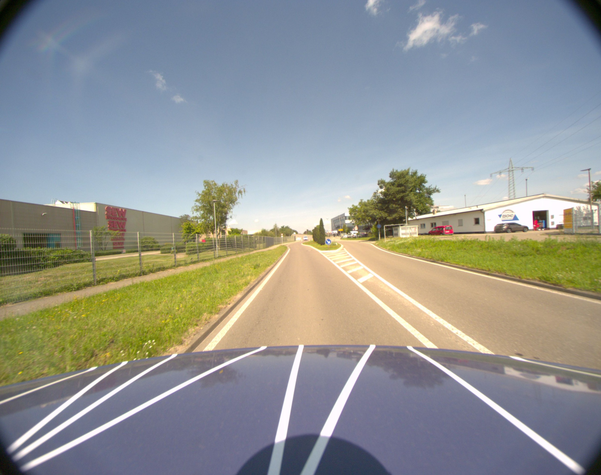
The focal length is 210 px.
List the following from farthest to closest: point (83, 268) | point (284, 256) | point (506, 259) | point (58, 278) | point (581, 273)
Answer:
point (284, 256), point (83, 268), point (506, 259), point (58, 278), point (581, 273)

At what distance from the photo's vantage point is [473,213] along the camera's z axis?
1473 inches

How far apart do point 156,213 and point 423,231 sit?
80.3 meters

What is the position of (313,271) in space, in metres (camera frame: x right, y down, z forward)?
(0.58, 1.49, 9.97)

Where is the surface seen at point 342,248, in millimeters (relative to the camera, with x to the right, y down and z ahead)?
(4878, 991, 25495)

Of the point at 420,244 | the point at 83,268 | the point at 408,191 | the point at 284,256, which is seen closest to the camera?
the point at 83,268

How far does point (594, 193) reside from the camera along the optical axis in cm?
3298

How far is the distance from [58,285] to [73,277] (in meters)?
1.12

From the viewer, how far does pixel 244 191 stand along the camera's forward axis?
25.6m

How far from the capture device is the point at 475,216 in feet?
121

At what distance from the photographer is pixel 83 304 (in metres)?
5.26

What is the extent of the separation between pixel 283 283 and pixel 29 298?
25.0 feet

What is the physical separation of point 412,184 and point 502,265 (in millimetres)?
27523

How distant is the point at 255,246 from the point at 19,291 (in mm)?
22965

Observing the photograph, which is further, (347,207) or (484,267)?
(347,207)

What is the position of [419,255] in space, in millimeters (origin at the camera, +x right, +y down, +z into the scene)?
(6719, 912, 12072)

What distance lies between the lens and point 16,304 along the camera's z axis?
19.3ft

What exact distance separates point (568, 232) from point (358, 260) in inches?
707

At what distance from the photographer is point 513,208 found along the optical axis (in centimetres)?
3534

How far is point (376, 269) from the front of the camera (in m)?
9.81

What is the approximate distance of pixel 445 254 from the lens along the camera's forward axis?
10.5m

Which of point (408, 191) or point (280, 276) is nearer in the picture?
point (280, 276)

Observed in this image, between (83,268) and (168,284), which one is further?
(83,268)
